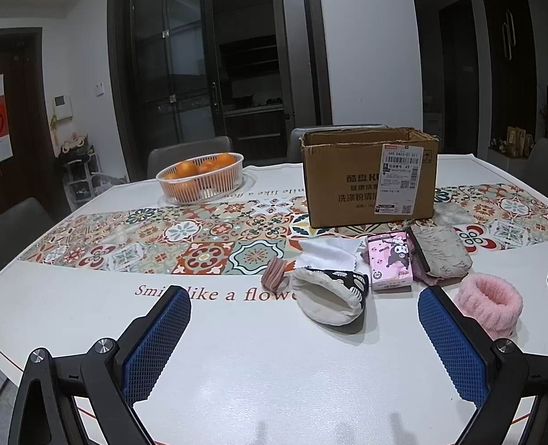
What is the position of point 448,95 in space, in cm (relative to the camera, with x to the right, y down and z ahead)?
(225.7, -166.6, 280.6)

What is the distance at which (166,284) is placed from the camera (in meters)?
0.403

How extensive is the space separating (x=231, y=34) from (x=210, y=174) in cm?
344.7

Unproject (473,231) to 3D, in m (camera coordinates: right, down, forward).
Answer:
(0.345, 0.020, 0.392)

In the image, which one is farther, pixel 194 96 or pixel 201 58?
pixel 194 96

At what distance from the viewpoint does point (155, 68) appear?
65.28 inches

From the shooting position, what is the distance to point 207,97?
1.723m

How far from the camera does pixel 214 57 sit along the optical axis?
1.562 metres

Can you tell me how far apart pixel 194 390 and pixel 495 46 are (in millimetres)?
3129

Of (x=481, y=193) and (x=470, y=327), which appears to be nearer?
(x=470, y=327)

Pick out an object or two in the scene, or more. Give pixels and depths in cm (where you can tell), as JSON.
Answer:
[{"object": "patterned sock", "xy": [330, 295], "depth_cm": 28.6}, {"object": "small hair tie", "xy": [275, 275]}, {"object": "white counter", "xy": [263, 376], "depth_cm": 24.4}, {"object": "white cloth", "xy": [330, 252], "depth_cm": 39.3}]

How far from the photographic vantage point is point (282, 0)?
1439 mm

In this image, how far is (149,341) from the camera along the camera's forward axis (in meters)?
0.079

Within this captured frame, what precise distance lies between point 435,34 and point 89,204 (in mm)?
4080

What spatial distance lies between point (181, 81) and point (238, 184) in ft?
4.580

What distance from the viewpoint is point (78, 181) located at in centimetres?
178.0

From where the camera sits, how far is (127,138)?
1837 millimetres

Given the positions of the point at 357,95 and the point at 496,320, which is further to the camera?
the point at 357,95
